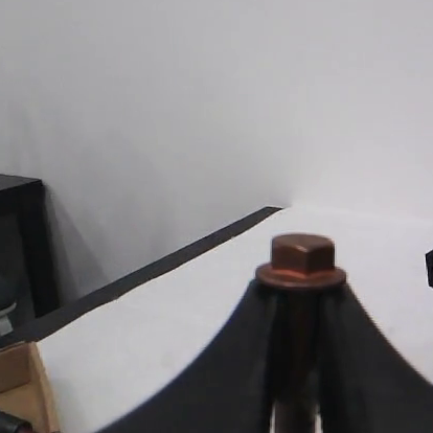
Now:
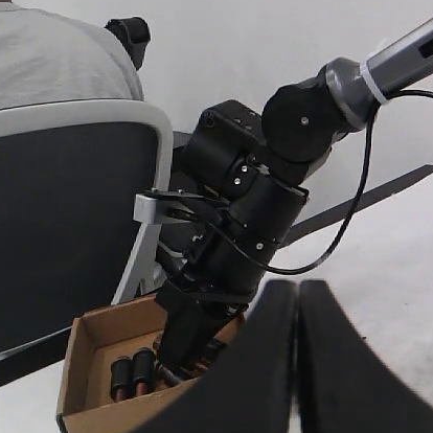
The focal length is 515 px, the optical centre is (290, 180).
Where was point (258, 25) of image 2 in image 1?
[89, 62]
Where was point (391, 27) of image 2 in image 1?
[226, 71]
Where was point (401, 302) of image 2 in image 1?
hidden
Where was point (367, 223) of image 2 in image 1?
[205, 266]
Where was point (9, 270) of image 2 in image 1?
out of view
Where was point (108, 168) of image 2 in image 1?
out of view
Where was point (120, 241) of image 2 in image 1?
out of view
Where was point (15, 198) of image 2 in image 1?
out of view
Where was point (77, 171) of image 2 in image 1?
out of view
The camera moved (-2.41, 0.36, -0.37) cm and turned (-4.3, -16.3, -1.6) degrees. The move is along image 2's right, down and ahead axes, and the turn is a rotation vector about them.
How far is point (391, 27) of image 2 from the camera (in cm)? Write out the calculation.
In image 1: (226, 71)
Lens distortion: small
Without the rotation = (226, 71) rotated by (4.3, 16.3, 1.6) degrees = (378, 29)
Shift in x = 378 − 391 = -13 px
Pixels from centre = 378 − 290 = 88 px
Depth = (focal length × move right − pixels from centre × move ahead) / shift = (515 × (-2.41) − 88 × (-0.37)) / (-13) = (-1241.15 − (-32.56)) / (-13) = -1208.59 / (-13) = 93.0 cm
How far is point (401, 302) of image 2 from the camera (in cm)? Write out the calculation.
In image 1: hidden, so can't triangulate
Depth by eye ≈ 53.2 cm
